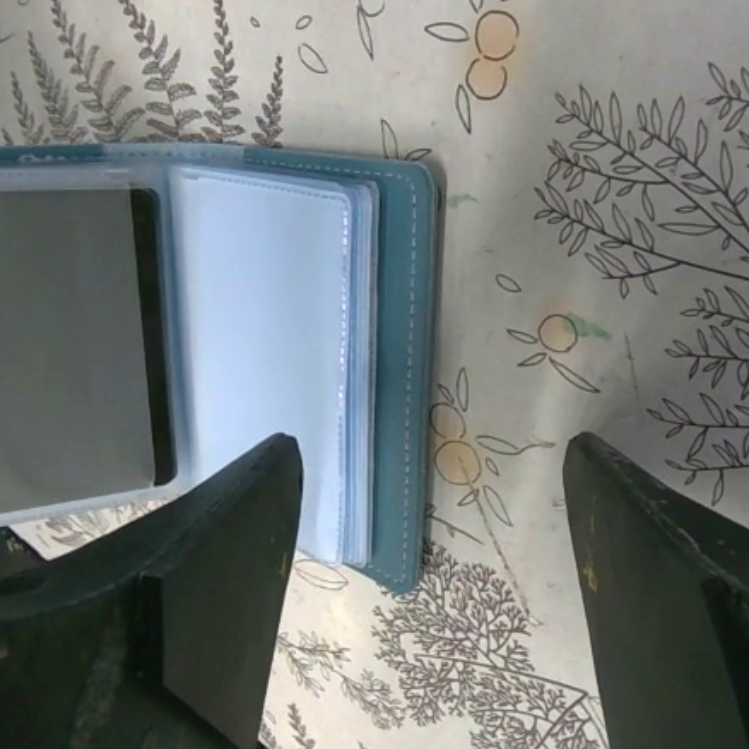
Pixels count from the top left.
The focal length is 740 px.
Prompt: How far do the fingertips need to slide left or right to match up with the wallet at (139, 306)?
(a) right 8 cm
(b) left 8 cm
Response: (b)

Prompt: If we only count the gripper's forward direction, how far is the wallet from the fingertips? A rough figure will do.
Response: 5 cm

